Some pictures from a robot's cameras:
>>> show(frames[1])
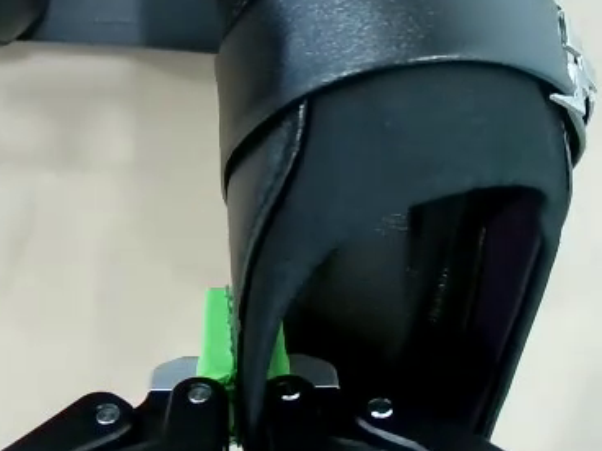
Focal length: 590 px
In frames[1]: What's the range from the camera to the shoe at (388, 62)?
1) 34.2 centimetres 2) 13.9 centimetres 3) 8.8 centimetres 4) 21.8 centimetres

3) 8.8 centimetres

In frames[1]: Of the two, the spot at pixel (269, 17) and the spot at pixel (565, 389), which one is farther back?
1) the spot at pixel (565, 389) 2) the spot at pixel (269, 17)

1) the spot at pixel (565, 389)

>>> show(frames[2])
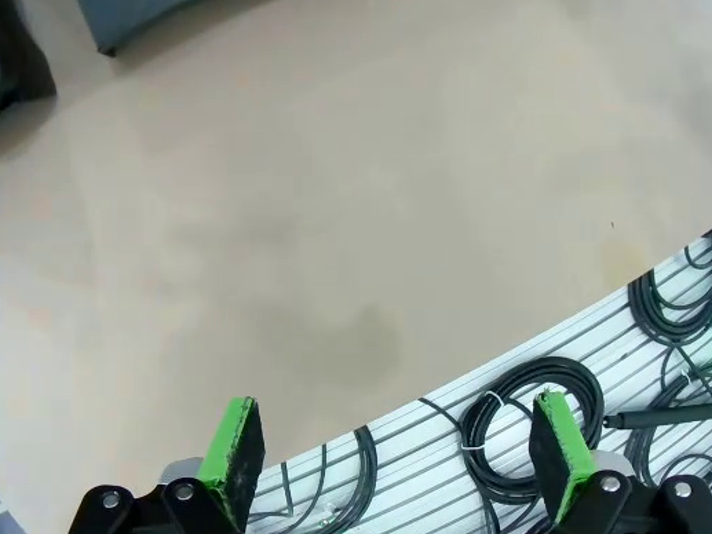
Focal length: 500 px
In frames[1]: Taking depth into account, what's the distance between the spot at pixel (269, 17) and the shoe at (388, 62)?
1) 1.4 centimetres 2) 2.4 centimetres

2) 2.4 centimetres

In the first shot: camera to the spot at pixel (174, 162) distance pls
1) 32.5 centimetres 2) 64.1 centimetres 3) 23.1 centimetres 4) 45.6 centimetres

1) 32.5 centimetres

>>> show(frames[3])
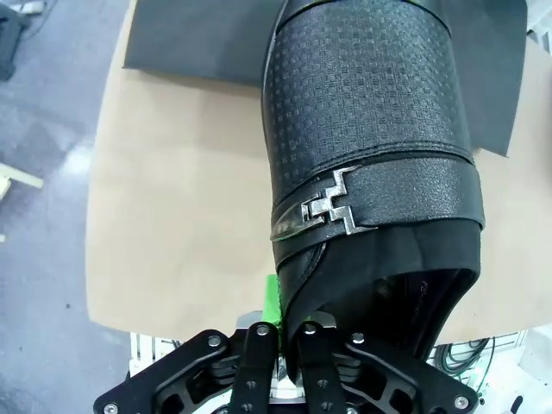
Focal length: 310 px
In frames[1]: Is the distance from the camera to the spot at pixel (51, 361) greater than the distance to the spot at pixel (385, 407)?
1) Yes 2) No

1) Yes

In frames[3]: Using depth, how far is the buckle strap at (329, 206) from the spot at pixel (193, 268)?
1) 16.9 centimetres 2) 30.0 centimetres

2) 30.0 centimetres

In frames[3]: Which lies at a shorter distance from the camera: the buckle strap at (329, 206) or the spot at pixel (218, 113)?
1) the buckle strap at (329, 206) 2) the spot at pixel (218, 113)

1) the buckle strap at (329, 206)

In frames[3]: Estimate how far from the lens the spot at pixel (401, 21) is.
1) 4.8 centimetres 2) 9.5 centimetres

2) 9.5 centimetres

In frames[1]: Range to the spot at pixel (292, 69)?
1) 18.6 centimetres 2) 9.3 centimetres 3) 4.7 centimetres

2) 9.3 centimetres

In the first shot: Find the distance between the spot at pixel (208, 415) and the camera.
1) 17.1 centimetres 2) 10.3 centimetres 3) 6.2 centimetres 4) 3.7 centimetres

2) 10.3 centimetres

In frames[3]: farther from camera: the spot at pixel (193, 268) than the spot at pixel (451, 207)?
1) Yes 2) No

1) Yes

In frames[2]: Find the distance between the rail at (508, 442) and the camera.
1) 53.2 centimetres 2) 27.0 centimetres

1) 53.2 centimetres

